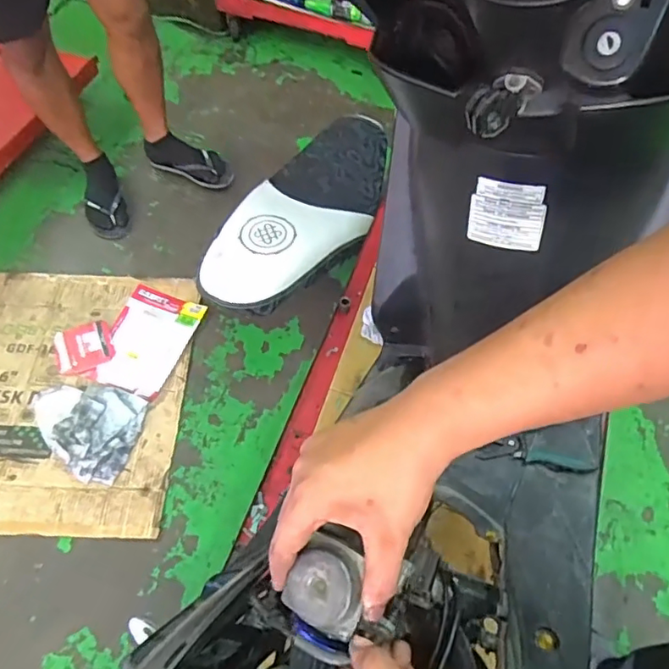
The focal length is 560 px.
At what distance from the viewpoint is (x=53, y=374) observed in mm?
1302

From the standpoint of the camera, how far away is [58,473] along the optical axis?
46.23 inches

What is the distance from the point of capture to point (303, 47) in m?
1.896

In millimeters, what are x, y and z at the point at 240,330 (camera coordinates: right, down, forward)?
(-228, -9, 1363)

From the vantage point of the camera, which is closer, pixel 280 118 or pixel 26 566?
pixel 26 566

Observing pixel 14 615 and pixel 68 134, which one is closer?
pixel 14 615

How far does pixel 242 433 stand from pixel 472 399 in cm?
95.4

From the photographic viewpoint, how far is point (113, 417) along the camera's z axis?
122.2 cm

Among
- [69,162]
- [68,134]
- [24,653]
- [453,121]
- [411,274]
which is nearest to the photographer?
[453,121]

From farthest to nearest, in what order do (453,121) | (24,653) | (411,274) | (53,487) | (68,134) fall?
(68,134), (53,487), (24,653), (411,274), (453,121)

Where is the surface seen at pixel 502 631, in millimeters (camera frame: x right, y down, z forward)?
(154, 272, 517)

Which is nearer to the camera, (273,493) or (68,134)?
(273,493)

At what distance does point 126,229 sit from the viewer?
4.994 feet

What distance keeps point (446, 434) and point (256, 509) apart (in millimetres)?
738

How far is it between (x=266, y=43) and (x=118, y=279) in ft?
3.464

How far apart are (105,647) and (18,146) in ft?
4.259

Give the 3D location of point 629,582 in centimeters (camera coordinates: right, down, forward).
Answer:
(58.0, 48.7, 110.8)

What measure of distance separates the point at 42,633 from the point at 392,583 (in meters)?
0.966

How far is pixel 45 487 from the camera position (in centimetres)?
116.2

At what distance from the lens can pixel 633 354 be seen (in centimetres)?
31.7

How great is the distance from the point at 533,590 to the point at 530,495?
12.6 cm

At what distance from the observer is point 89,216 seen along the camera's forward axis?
1525 millimetres

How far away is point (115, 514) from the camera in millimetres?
1135
